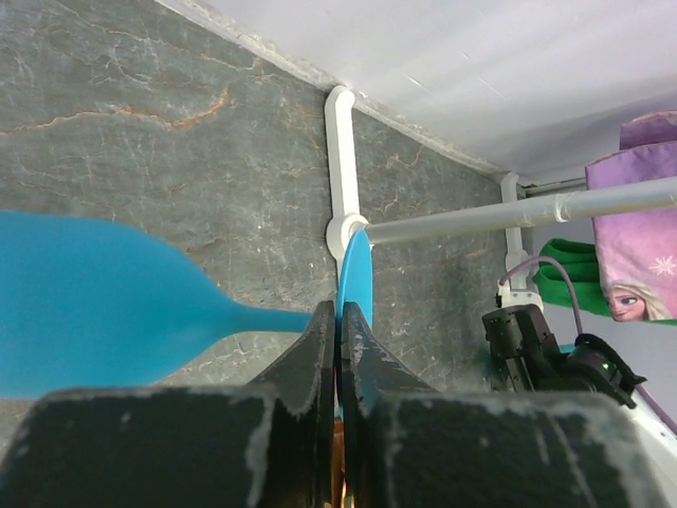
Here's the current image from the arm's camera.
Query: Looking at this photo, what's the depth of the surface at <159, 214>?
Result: The camera is 36.8 cm from the surface at <159, 214>.
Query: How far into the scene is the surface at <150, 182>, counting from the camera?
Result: Close to 36.5 cm.
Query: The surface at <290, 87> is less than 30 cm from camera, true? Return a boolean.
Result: False
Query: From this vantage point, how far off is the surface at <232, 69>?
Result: 43.3 cm or so.
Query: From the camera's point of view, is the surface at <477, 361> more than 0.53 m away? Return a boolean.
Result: True
